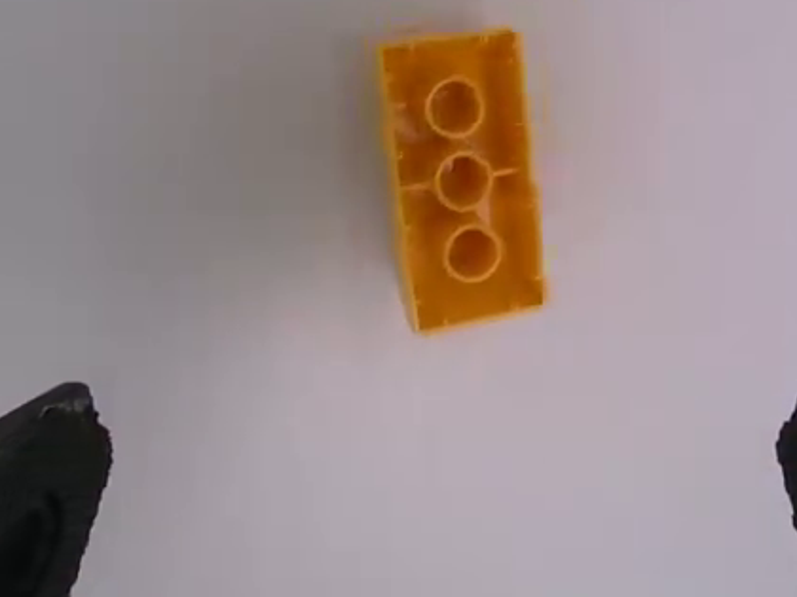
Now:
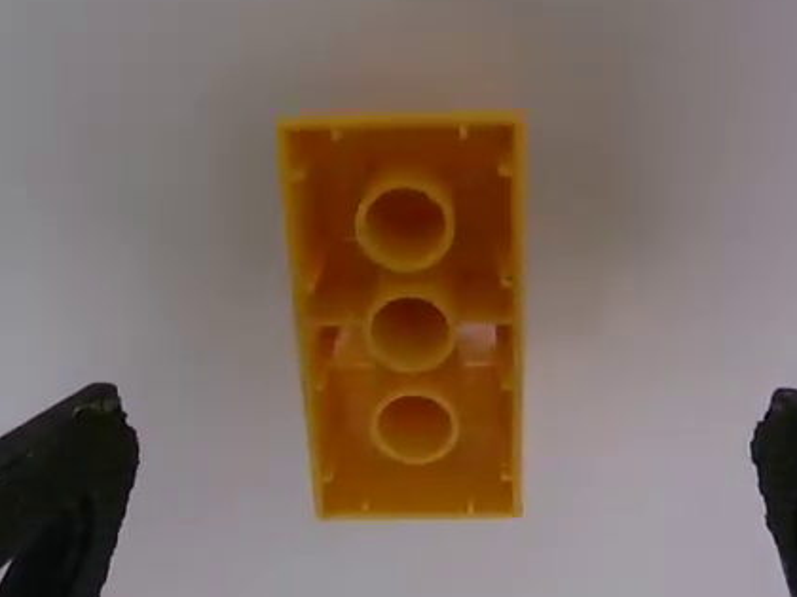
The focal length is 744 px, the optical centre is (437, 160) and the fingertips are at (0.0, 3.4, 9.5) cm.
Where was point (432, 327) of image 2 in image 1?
[478, 176]
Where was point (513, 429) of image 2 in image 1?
[535, 242]
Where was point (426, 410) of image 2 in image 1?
[479, 240]
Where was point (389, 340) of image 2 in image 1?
[451, 189]
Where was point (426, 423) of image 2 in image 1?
[480, 251]
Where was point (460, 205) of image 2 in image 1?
[487, 89]
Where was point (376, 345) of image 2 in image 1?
[443, 194]
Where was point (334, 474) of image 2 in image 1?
[423, 299]
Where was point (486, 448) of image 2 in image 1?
[520, 260]
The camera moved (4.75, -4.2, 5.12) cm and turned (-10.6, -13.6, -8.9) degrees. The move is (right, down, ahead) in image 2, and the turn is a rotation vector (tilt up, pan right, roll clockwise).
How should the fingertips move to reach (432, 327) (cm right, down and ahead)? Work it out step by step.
Same point in image 1: (478, 176)
Lens distortion: small
With the camera's turn undone = (478, 176) rotated by (10.6, 13.6, 8.9) degrees = (670, 56)
Shift in y = 56 - 327 = -271 px
Pixels from centre = 56 - 160 = -104 px
Depth = (focal length * move down - pixels from centre * move ahead) / shift = (744 * (-4.2) - (-104) * 5.12) / (-271) = (-3124.8 - (-532.48)) / (-271) = -2592.32 / (-271) = 9.6 cm
Right of the camera = (x - centre x) * depth / focal length = (432 - 437) * 9.6 / 744 = -0.1 cm
Down from the camera = (y - centre y) * depth / focal length = (327 - 160) * 9.6 / 744 = 2.2 cm
Offset = (right, down, depth) - fingertips = (-0.1, 2.2, 9.6) - (0.0, 3.4, 9.5) = (-0.1, -1.2, 0.1) cm
Between the fingers? maybe
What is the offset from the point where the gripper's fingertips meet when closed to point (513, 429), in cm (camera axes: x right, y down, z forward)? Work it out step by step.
Same point in image 1: (535, 242)
Lens distortion: small
With the camera's turn undone = (535, 242) rotated by (10.6, 13.6, 8.9) degrees = (719, 134)
Shift in y = 134 - 429 = -295 px
Pixels from centre = 134 - 160 = -26 px
Depth = (focal length * move down - pixels from centre * move ahead) / shift = (744 * (-4.2) - (-26) * 5.12) / (-295) = (-3124.8 - (-133.12)) / (-295) = -2991.68 / (-295) = 10.1 cm
Right of the camera = (x - centre x) * depth / focal length = (513 - 437) * 10.1 / 744 = 1.0 cm
Down from the camera = (y - centre y) * depth / focal length = (429 - 160) * 10.1 / 744 = 3.7 cm
Offset = (right, down, depth) - fingertips = (1.0, 3.7, 10.1) - (0.0, 3.4, 9.5) = (1.0, 0.3, 0.6) cm
Between the fingers? yes
